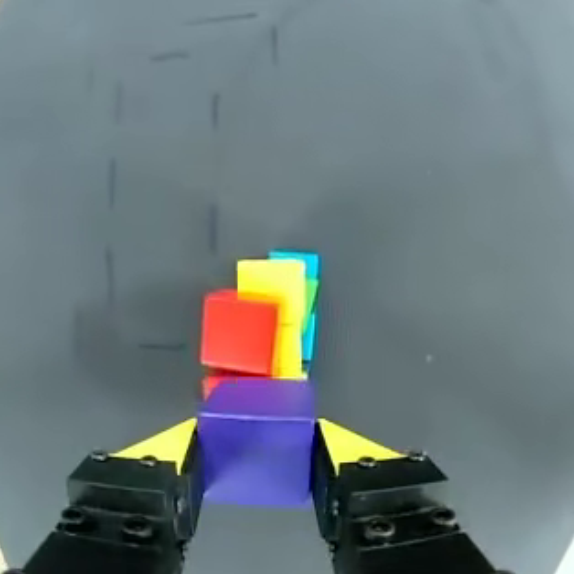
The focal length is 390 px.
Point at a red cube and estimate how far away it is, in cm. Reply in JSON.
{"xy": [240, 326], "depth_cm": 15.4}
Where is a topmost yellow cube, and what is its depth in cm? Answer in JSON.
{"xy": [267, 278], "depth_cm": 18.1}
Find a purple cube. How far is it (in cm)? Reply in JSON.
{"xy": [256, 426], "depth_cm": 9.1}
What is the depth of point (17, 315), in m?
0.301
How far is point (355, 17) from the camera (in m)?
0.254
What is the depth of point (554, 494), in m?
0.235
